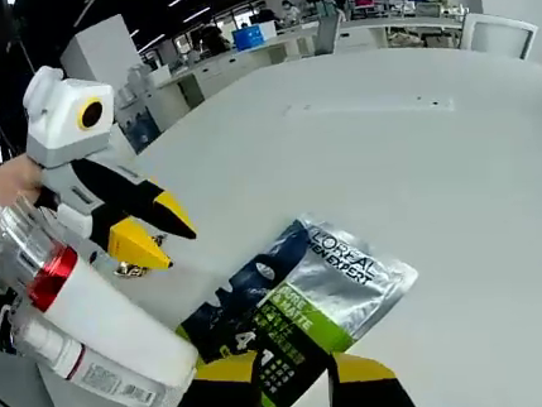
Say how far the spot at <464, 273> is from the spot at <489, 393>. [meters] ~0.087 meters
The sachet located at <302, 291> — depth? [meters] Maybe 0.180 meters.
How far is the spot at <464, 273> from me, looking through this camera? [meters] Maybe 0.145 meters.
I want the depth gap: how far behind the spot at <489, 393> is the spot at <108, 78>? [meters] Estimated 3.186 meters.
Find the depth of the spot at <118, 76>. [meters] Close to 3.359 meters.
